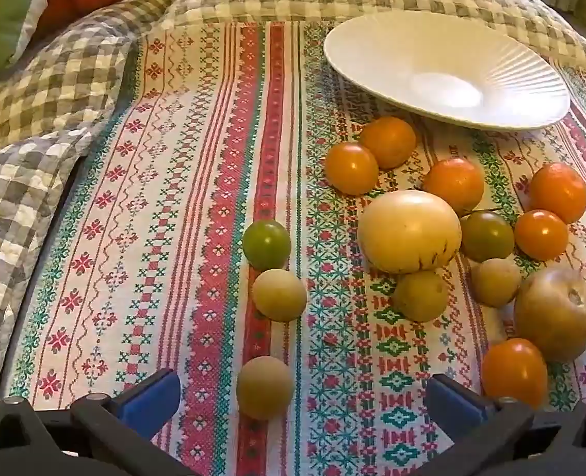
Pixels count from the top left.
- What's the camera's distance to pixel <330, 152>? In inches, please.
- Approximately 10 inches.
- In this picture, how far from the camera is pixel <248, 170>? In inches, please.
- That's 11 inches.
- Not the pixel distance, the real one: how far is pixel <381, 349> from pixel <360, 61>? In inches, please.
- The distance is about 10 inches.
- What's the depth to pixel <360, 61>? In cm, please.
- Around 30 centimetres.
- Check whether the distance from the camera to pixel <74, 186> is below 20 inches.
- Yes
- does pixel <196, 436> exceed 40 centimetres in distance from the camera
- No
